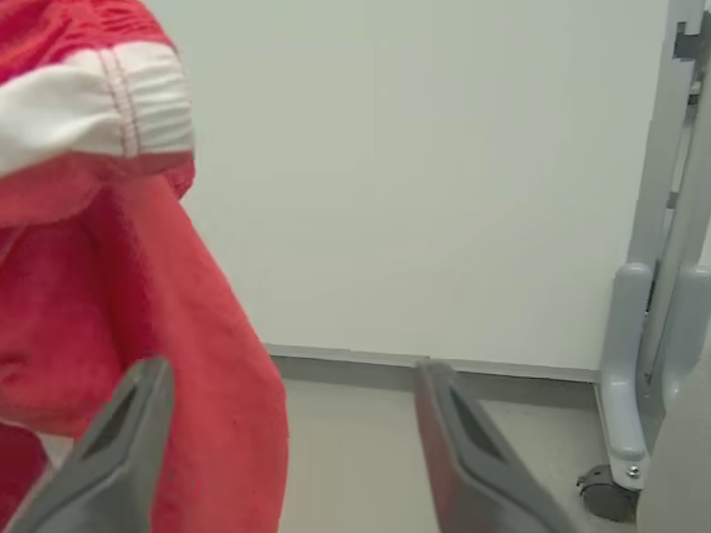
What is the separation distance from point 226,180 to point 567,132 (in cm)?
42.6

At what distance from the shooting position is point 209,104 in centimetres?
80.0

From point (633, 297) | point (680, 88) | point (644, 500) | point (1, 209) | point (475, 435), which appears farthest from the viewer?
point (633, 297)

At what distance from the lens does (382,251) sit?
837mm

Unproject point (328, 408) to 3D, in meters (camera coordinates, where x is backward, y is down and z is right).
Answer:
(-0.905, 0.215, -0.041)

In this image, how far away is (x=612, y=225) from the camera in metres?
0.765

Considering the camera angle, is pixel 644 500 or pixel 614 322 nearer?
pixel 644 500

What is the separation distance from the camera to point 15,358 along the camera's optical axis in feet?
0.405

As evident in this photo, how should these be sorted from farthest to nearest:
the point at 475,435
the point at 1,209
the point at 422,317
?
the point at 422,317
the point at 1,209
the point at 475,435

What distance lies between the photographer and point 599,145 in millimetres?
734

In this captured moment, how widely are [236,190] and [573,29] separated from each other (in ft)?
1.446

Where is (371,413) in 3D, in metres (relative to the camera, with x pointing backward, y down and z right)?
(-0.896, 0.218, 0.022)

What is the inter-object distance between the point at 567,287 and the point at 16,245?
29.88 inches

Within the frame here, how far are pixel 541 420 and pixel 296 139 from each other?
50.8 centimetres

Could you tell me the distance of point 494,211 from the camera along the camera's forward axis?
0.786m

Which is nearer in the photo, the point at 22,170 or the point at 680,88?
the point at 22,170

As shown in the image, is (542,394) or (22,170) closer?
(22,170)

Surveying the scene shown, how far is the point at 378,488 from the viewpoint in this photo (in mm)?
752

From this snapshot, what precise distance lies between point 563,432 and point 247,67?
2.069 feet

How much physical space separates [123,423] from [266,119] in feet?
2.435

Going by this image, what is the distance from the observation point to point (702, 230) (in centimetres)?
74.4

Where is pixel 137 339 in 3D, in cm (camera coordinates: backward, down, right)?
(-14.2, 1.8, -5.3)

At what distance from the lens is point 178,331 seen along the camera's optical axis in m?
0.143
